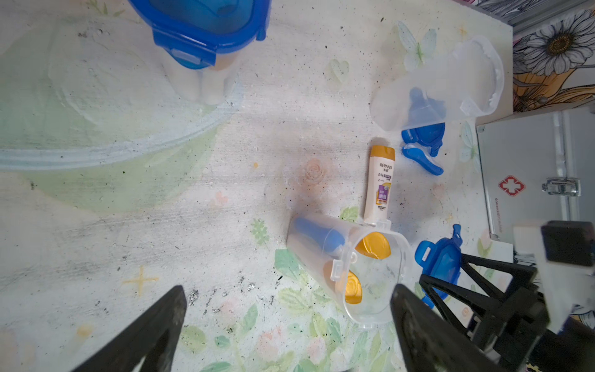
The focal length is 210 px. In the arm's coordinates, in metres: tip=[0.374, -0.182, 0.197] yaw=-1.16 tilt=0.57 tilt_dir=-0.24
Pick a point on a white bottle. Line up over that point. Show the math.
White bottle: pixel (383, 154)
Where the gripper would land: (238, 219)
Error right in the image ~ 0.224 m
Error up in the image ~ 0.084 m
Image right, in the arm's axes = (cos(yaw), sin(yaw)) = (cos(-1.16), sin(-1.16)) = (0.399, -0.917)
Image up, in the arm's axes = (-sin(yaw), cos(yaw)) = (0.917, 0.399)
Move = error right * image right + error up * image up = 0.224 * (0.399, -0.917) + 0.084 * (0.917, 0.399) = (0.166, -0.172) m
Target = tip + move = (0.374, -0.182) + (0.166, -0.172) = (0.540, -0.354) m
Length of the move = sqrt(0.166**2 + (-0.172)**2) = 0.239 m
Lined up before moving (within 0.02 m)? 0.239 >= 0.02, so no
